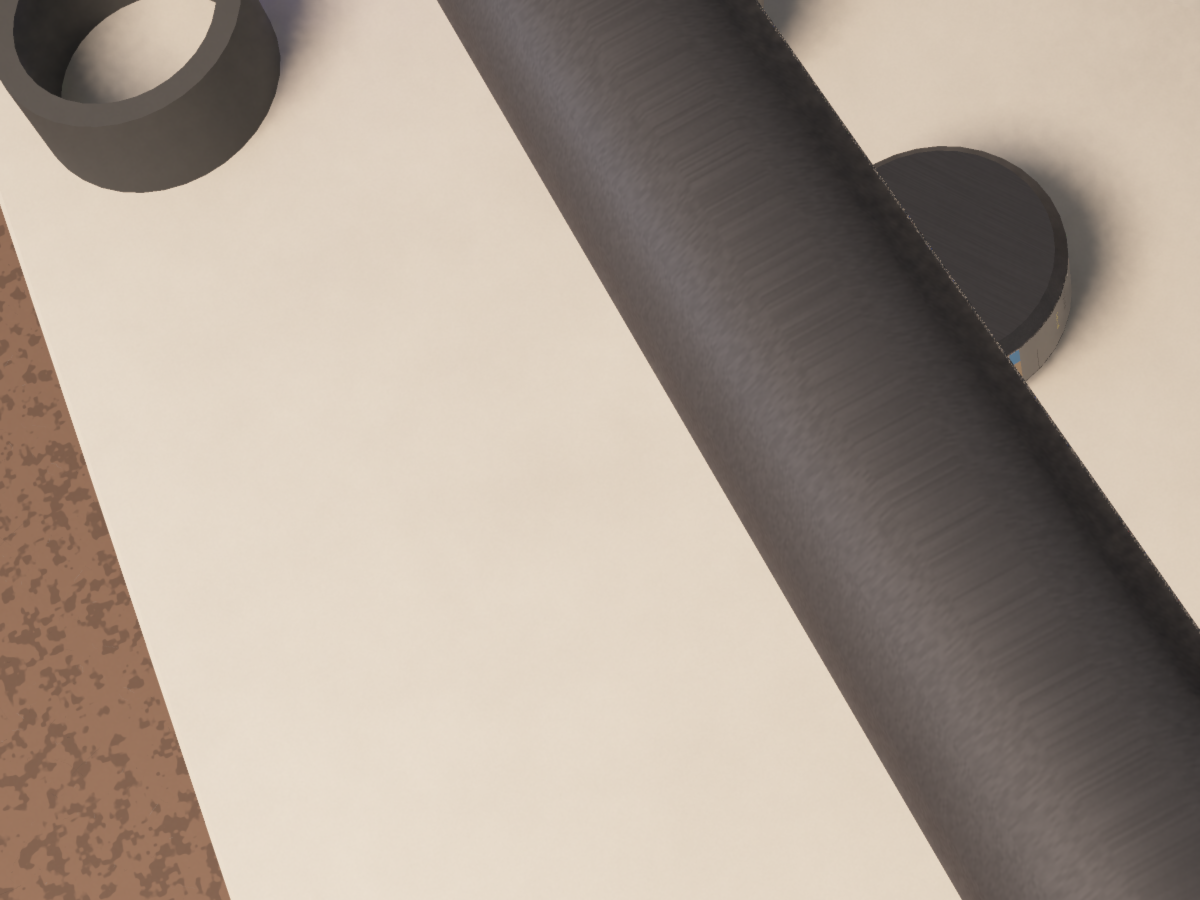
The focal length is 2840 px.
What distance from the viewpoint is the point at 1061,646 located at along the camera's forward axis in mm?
344

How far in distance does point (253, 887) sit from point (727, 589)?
18.2 centimetres

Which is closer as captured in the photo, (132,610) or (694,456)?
(694,456)

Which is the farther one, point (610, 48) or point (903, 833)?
point (903, 833)

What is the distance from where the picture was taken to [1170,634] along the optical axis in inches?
13.74

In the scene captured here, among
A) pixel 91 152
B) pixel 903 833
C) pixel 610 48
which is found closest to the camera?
pixel 610 48

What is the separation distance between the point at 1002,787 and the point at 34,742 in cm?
148.4

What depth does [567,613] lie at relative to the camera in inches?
37.02

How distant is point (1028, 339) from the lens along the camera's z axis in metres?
0.914

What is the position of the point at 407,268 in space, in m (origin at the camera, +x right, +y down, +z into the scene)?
(-0.068, -0.064, 1.005)

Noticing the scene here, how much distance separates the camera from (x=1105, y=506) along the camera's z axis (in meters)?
0.367

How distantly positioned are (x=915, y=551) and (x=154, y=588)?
2.116 feet

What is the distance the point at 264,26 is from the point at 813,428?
2.275 ft

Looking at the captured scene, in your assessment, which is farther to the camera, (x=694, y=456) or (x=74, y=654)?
(x=74, y=654)

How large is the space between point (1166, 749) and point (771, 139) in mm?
116

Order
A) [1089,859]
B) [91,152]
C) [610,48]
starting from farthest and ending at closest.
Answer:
[91,152], [610,48], [1089,859]

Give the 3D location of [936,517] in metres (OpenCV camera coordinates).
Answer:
(0.043, 0.009, 0.360)

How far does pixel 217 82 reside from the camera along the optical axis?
3.298 ft

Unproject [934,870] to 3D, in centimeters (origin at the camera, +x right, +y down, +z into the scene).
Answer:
(10.4, 13.0, 88.2)

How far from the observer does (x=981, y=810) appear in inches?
13.48

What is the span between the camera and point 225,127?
40.33 inches

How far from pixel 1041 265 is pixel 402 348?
0.739 feet

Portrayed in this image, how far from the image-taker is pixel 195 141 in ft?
3.344
